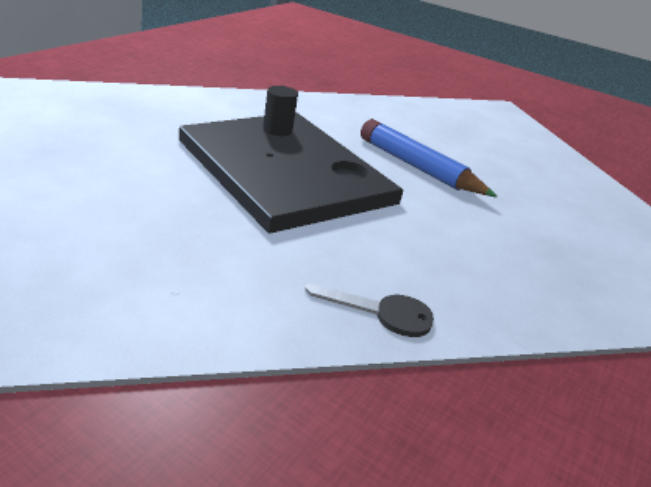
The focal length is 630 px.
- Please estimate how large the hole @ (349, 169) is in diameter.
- 0.8 inches
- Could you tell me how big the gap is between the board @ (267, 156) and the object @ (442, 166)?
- 1.1 inches
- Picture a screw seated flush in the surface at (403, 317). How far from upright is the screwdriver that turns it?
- 0 deg
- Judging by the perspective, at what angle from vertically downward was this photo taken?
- 57 deg
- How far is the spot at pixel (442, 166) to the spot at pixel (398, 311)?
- 5.1 inches
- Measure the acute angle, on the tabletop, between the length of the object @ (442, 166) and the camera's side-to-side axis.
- 46 deg
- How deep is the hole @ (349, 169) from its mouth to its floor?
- 0.2 inches
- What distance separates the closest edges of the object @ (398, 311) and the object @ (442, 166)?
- 4.3 inches
